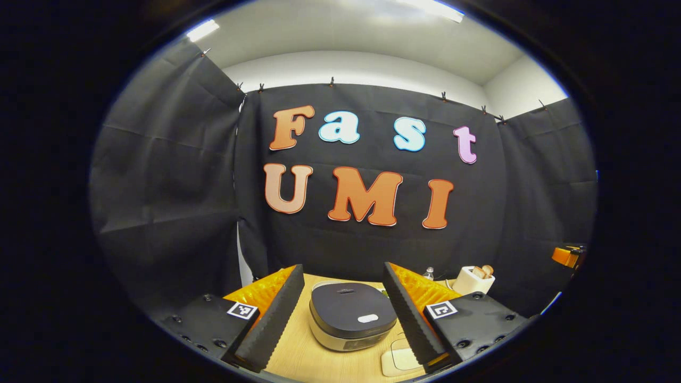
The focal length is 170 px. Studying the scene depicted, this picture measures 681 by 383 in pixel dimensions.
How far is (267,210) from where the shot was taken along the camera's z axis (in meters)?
0.993

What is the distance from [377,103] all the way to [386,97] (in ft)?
0.294

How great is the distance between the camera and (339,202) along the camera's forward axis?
0.873 metres

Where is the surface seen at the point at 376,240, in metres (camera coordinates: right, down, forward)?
(0.189, 0.274, 0.856)

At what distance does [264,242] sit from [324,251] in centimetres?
47.1

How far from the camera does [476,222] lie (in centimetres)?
78.5

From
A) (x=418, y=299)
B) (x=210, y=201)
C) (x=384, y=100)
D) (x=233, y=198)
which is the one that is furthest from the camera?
(x=233, y=198)

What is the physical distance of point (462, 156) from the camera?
810mm

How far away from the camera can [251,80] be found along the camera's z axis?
3.088 feet

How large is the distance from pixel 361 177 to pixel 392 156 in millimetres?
217

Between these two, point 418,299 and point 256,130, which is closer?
point 418,299

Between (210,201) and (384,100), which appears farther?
(384,100)

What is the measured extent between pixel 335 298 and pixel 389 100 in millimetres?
1133

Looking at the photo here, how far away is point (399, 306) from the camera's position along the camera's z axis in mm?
84

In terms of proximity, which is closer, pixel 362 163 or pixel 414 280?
pixel 414 280

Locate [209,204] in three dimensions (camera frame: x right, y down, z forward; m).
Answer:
(-0.725, 0.059, 0.735)

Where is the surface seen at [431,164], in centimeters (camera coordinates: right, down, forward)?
(49.9, -19.3, 83.0)

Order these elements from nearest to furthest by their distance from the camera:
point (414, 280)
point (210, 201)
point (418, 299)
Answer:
point (418, 299) → point (414, 280) → point (210, 201)

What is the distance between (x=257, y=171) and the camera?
39.42 inches

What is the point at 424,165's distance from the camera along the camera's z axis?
834mm

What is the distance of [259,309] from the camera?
0.214 ft

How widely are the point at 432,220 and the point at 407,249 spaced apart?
0.740 feet

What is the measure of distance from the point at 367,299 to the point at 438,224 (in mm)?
645
